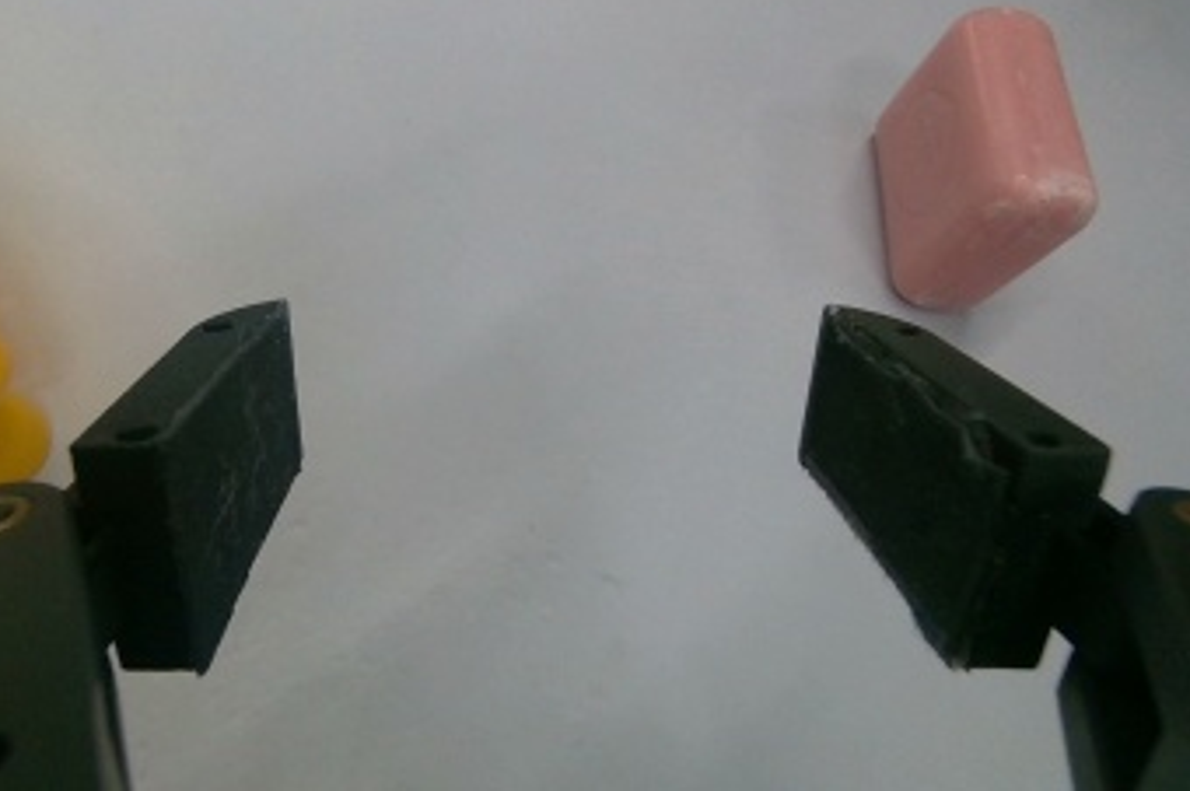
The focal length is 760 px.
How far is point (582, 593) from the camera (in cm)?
18.5
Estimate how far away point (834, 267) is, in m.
0.237
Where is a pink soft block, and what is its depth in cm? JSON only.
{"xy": [981, 152], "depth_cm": 19.9}
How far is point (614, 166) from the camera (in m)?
0.245
